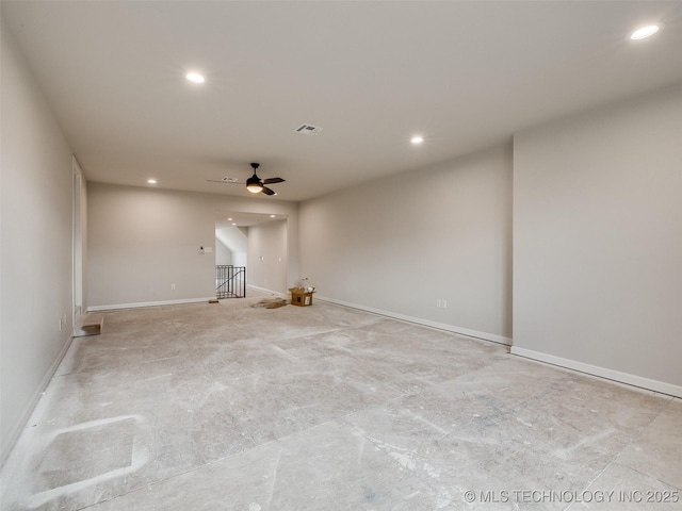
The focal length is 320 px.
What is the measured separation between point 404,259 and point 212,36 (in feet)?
14.4

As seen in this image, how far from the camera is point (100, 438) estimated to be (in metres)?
2.12

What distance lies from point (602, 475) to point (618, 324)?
1845mm

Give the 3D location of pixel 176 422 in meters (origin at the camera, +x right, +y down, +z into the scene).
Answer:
(-1.18, 1.20, 2.33)

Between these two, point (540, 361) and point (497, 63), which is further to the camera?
point (540, 361)

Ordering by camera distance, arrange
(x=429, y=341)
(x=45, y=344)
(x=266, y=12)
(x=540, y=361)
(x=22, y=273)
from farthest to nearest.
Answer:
(x=429, y=341) → (x=540, y=361) → (x=45, y=344) → (x=22, y=273) → (x=266, y=12)

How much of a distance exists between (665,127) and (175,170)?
6.38m

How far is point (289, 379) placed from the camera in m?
3.11

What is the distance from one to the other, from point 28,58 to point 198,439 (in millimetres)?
3018

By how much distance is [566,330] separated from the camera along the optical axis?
345cm

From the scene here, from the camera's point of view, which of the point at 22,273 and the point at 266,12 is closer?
the point at 266,12

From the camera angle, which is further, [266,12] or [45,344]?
[45,344]

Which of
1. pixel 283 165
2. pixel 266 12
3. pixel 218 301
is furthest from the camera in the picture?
pixel 218 301

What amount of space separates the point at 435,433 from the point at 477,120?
10.3 feet

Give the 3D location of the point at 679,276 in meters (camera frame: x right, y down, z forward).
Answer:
(2.89, 0.18, 2.77)

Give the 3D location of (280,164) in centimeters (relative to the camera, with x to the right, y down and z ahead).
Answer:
(-98, -148, 525)

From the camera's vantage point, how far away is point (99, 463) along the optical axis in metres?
1.87

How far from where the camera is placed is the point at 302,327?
5.27 meters

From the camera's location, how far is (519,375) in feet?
10.6

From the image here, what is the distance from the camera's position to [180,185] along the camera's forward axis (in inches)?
271

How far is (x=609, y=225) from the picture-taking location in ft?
10.3

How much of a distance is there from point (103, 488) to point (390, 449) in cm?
157

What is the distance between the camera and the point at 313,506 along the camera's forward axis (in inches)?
61.5
